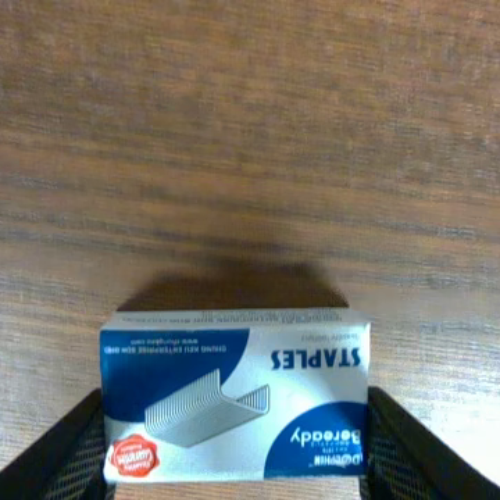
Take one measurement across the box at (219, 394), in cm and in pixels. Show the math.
Physical span ≈ 4.8 cm
Edge pixels: (104, 397), (365, 392)
Span in the image = √((365 − 104)² + (397 − 392)²) = 261 px
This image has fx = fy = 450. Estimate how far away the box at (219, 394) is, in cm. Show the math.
Depth = focal length × physical span / span in the image = 450 × 4.8 / 261 = 8.3 cm
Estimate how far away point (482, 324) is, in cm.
10.2
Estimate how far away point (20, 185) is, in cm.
9.3
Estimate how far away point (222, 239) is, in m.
0.096
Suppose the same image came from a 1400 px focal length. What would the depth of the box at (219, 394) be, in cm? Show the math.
Depth = focal length × physical span / span in the image = 1400 × 4.8 / 261 = 25.7 cm
